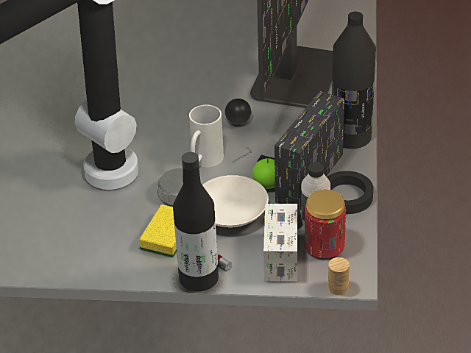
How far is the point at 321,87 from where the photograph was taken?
2847 mm

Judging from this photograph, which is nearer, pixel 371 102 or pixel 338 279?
pixel 338 279

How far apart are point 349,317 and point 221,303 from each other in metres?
1.269

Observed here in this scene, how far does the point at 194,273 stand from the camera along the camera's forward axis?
7.734ft

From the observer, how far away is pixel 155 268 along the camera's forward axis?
2.441 meters

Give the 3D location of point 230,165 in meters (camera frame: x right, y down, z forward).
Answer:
(-0.010, -0.023, 2.666)

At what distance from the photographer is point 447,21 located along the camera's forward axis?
15.499 feet

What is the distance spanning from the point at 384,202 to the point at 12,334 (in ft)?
4.026

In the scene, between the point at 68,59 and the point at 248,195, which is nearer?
the point at 248,195

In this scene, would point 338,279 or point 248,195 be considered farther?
point 248,195

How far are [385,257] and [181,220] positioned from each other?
1.610 metres

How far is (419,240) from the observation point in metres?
3.837

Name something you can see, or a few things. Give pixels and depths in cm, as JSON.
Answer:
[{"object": "monitor", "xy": [296, 61], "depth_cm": 290.2}, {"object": "bottle", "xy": [355, 80], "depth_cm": 257.7}]

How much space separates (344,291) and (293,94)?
2.027ft

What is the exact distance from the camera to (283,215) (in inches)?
95.36

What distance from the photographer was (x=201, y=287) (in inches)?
93.79

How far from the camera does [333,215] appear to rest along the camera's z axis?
2371 millimetres

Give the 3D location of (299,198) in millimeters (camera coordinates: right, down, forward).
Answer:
(129, 44, 2529)
